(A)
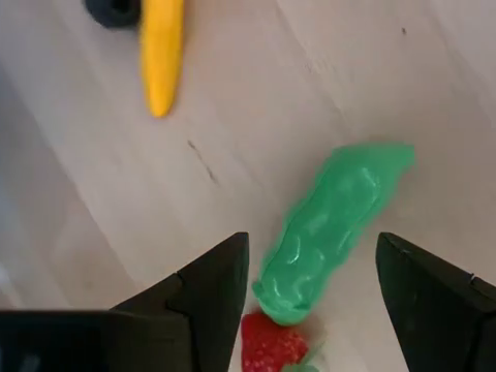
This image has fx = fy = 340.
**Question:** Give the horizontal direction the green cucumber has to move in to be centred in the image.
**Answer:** left

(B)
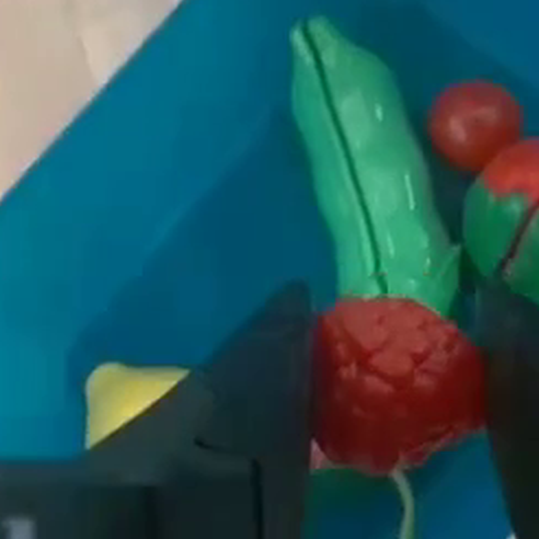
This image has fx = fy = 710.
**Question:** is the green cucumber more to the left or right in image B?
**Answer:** right

